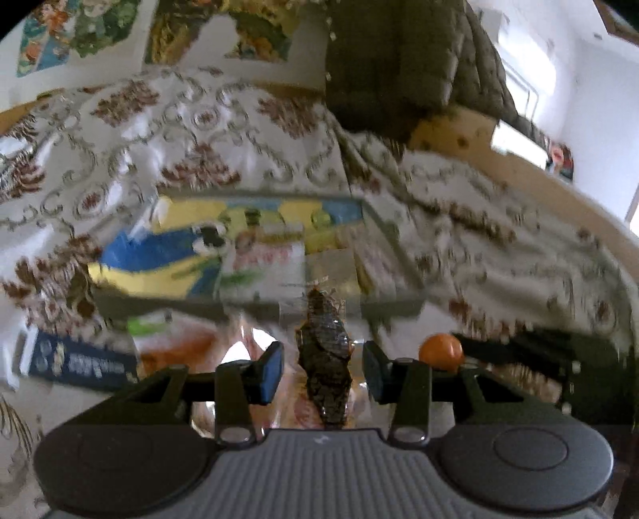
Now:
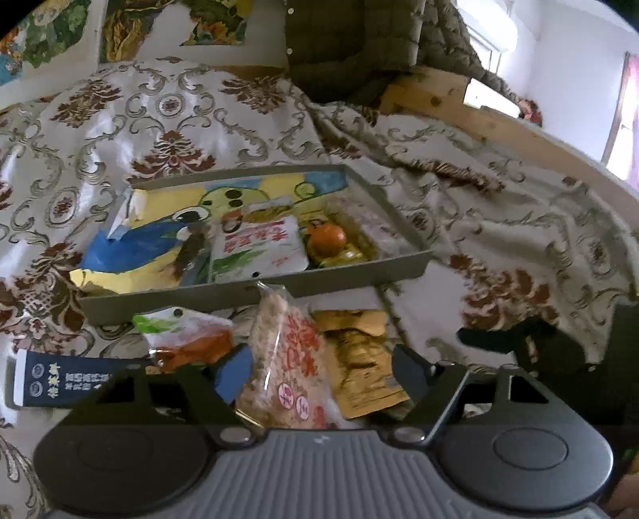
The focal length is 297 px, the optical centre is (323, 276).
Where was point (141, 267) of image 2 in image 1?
[155, 270]
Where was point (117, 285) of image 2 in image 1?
[130, 284]
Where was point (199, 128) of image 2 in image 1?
[230, 144]
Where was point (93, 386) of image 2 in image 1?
[93, 370]
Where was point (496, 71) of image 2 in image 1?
[533, 113]
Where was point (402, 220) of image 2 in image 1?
[408, 260]
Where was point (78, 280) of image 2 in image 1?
[94, 273]
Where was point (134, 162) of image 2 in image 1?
[164, 169]
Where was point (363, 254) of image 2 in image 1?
[362, 289]
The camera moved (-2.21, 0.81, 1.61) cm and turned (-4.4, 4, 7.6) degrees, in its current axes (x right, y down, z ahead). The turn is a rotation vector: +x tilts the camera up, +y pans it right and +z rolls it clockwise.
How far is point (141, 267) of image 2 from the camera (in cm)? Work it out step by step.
In image 1: (155, 270)
Lens distortion: too large to triangulate
Depth ≈ 27.3 cm
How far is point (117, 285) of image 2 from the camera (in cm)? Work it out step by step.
In image 1: (130, 284)
Lens distortion: too large to triangulate
Depth ≈ 22.3 cm
